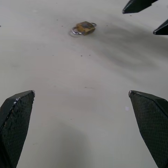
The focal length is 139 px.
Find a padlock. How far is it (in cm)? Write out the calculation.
Location: (84, 27)
Edge pixels: (72, 28), (95, 28)
Size in pixels = 95 - 72 = 23 px
Physical size ~ 3.9 cm
Depth = focal length * physical size / size in pixels = 139 * 3.9 / 23 = 23.6 cm
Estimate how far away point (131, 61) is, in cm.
19.6
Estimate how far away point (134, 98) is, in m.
0.096
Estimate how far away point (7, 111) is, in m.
0.066
